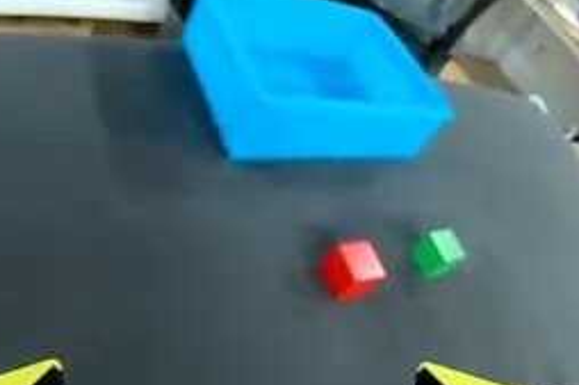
(1) If you wanted to hide one of these under the other, which would go underneath, the blue plastic box at (306,78) or the red cube at (352,272)?
Solution: The red cube.
(2) If a slot were just wide enough for the blue plastic box at (306,78) to pass through, could the red cube at (352,272) pass through it too?
Solution: Yes.
(3) For a narrow frame that holds only half the photo, left or right, which half should go in so the green cube at (438,251) is excluded?
Solution: Left.
